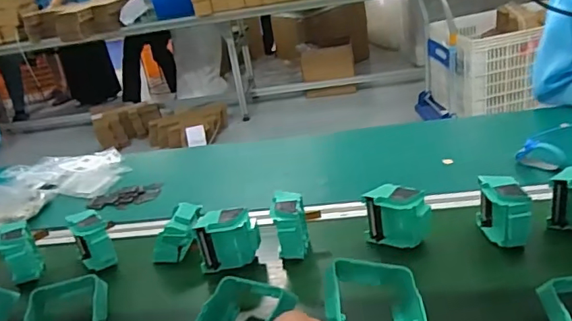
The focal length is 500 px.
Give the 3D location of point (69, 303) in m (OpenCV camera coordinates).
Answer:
(-0.293, 0.194, 0.684)

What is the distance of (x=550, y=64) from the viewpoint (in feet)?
3.331

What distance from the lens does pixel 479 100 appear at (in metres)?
2.593

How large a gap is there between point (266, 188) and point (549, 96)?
3.287 ft

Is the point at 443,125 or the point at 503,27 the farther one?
the point at 503,27

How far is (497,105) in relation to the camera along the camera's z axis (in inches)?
101.99

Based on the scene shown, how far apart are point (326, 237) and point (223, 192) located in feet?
3.573

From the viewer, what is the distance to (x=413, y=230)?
2.191 ft

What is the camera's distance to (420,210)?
642 mm

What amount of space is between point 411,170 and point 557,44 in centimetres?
68.4

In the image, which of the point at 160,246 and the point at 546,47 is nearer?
the point at 160,246

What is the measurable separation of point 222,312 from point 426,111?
96.44 inches

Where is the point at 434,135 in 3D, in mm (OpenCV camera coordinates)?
(452, -75, 1540)

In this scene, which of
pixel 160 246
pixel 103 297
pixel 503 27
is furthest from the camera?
pixel 503 27

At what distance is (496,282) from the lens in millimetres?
639

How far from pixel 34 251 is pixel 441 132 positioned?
1153 mm

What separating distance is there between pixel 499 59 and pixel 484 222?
2028mm

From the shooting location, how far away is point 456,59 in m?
2.466

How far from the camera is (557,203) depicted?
651 millimetres

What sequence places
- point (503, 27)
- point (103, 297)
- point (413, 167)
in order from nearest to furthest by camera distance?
point (103, 297), point (413, 167), point (503, 27)

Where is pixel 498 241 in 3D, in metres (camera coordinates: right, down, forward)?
(0.272, 0.103, 0.646)

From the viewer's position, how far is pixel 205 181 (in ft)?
6.003

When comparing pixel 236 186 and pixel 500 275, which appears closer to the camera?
pixel 500 275
